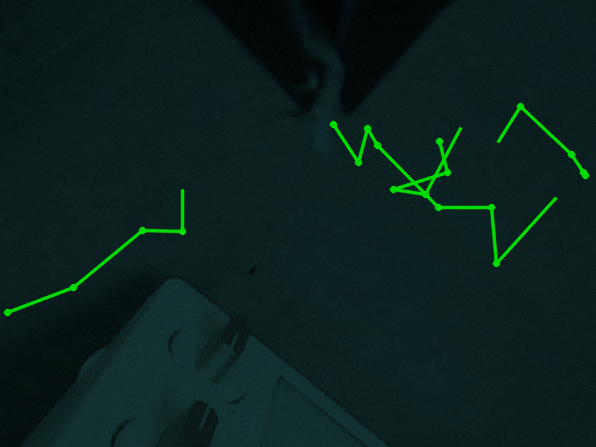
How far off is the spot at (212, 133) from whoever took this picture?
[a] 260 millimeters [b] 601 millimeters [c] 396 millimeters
c

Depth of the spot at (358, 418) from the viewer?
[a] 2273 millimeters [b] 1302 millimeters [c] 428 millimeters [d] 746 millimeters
c

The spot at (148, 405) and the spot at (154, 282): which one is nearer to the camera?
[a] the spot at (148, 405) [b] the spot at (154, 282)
a

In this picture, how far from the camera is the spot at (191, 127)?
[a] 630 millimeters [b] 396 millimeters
b

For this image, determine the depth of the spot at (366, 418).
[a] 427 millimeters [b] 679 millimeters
a

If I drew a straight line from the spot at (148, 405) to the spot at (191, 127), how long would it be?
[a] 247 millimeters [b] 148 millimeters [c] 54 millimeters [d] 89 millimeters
b

